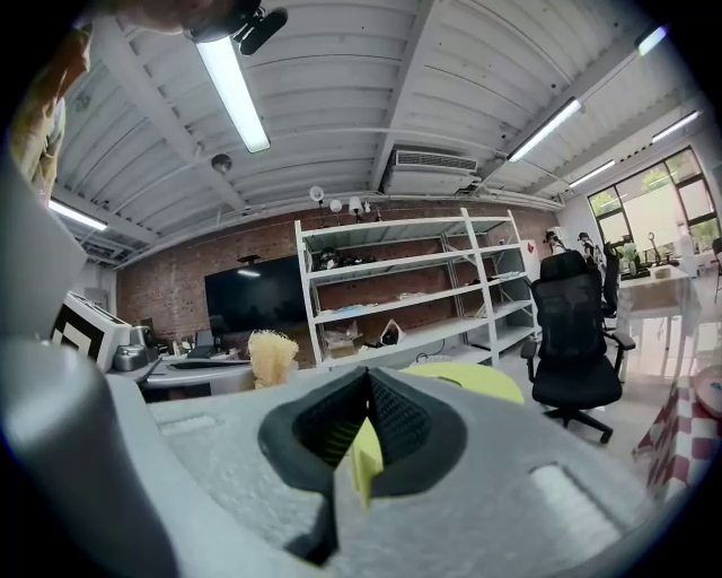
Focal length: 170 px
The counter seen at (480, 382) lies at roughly 0.52 m from the camera.
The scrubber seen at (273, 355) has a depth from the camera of 0.13 m.
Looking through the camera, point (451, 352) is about 2.10 m away.
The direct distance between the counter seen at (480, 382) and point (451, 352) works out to 1.84 m.
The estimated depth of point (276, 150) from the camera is 1.57 m.
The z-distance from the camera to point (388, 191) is 2.33 m.
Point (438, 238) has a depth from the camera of 2.55 m.
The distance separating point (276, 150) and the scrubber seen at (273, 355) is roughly 2.36 m.
